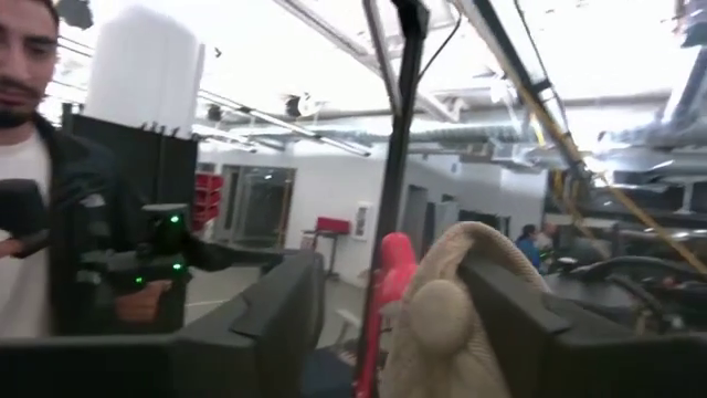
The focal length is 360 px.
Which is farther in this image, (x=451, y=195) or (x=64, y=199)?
(x=451, y=195)

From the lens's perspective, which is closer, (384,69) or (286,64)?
(384,69)

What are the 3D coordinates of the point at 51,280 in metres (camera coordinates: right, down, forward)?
(-0.518, 0.137, 0.616)

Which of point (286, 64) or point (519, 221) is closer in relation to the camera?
point (286, 64)

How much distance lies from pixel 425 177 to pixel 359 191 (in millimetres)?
1135

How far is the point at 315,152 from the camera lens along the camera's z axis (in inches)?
240.82

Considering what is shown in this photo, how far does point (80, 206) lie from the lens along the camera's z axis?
0.634m

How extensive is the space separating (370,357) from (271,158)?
18.316ft

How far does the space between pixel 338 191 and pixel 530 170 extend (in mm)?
2977

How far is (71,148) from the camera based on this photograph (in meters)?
0.652

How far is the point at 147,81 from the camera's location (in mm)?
2524

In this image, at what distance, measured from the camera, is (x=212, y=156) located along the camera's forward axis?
19.242 ft

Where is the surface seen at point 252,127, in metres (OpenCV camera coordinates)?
(-1.604, -1.219, 5.910)

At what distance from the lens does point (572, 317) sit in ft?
0.212

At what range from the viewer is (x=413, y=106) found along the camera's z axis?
757mm

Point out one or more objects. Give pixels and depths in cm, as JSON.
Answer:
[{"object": "person", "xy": [66, 221], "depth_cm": 62.4}]

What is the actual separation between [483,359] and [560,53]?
408.1 centimetres

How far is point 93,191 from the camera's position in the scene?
0.658m
